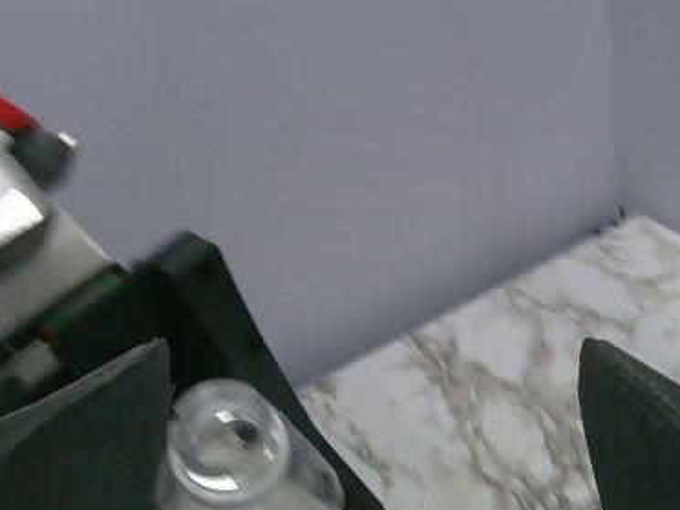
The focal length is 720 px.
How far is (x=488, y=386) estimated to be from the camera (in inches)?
29.49

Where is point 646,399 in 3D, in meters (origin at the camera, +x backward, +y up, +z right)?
(-0.102, -0.021, 0.045)

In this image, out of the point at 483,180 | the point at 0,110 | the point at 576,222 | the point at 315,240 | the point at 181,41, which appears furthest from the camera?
the point at 576,222

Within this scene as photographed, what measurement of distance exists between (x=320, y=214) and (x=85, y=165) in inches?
9.52

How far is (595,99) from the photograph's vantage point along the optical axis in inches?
34.61

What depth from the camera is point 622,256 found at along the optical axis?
2.839ft

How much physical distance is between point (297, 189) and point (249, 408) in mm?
577

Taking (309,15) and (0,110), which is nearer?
(0,110)

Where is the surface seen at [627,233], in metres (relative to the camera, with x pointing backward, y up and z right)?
(-0.901, 0.029, 0.373)

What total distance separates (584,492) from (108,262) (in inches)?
19.99

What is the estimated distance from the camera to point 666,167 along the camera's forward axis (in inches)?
33.88

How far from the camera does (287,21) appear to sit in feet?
2.233

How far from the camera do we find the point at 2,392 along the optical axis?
222mm

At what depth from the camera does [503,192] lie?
876 millimetres

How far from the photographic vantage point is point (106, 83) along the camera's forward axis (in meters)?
0.638

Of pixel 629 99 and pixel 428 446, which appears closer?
pixel 428 446

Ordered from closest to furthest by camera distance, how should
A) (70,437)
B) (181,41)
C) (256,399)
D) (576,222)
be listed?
1. (70,437)
2. (256,399)
3. (181,41)
4. (576,222)

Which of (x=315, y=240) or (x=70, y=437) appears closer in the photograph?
(x=70, y=437)

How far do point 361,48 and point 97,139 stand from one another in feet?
0.874

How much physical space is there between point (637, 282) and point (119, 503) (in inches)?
31.33

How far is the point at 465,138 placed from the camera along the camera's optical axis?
81.9cm

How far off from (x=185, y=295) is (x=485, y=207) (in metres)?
0.669

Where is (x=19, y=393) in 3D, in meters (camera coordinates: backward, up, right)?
(-0.228, -0.043, -0.099)
